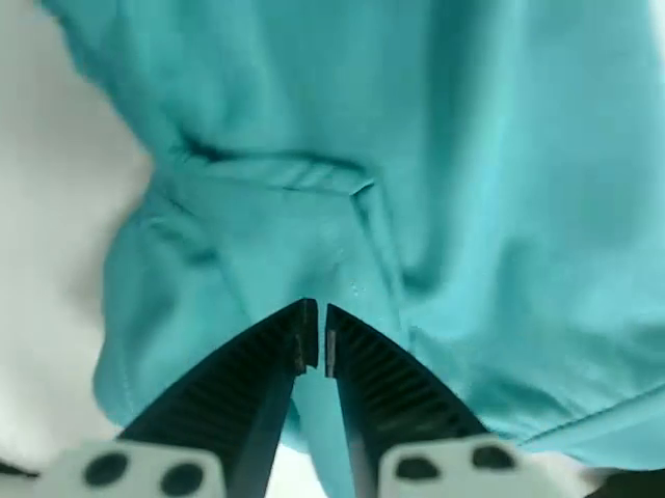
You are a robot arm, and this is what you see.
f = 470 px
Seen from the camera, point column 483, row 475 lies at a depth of 3 inches.
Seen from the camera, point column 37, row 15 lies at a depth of 5 inches.
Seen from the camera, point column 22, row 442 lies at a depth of 9 inches.
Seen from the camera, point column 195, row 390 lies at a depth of 4 inches.
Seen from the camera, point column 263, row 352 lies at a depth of 4 inches.
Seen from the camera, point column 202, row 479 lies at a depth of 3 inches.
